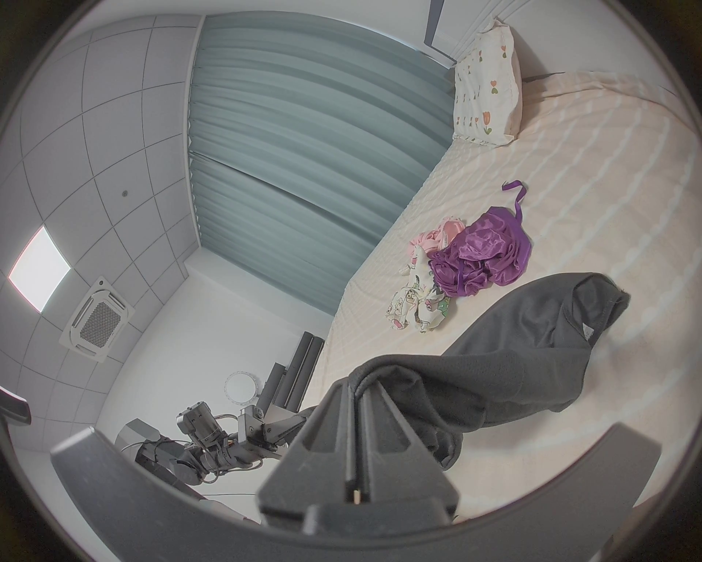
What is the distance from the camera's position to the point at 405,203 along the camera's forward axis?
157.1cm

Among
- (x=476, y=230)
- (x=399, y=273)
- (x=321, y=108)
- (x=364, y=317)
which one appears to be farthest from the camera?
(x=321, y=108)

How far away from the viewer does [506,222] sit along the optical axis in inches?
12.40

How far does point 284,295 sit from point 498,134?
3.186 meters

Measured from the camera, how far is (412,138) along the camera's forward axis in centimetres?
117.6

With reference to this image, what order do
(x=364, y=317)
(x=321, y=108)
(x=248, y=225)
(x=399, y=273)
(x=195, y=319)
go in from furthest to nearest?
1. (x=195, y=319)
2. (x=248, y=225)
3. (x=321, y=108)
4. (x=364, y=317)
5. (x=399, y=273)

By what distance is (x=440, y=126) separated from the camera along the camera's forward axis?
3.472ft

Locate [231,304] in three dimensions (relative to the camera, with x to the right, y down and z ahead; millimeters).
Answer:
(-2041, 403, 2908)

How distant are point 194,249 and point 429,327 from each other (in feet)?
12.409

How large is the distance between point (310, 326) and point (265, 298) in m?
0.853

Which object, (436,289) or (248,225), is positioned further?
(248,225)

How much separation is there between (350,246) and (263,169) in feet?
4.006

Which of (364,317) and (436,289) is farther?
(364,317)

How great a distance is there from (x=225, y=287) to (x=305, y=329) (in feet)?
4.832

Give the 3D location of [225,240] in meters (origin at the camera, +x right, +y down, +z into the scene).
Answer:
(-1.931, -0.634, 2.568)

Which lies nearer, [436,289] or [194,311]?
[436,289]

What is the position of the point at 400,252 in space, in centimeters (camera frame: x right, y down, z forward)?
(25.9, -14.9, 94.9)

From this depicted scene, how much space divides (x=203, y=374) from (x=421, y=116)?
3925 mm

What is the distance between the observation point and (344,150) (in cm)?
137.0

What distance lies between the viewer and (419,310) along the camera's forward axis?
0.427 meters

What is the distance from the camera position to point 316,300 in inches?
120.57

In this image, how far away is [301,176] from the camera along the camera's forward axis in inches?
63.72

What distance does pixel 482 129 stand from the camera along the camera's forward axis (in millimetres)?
466
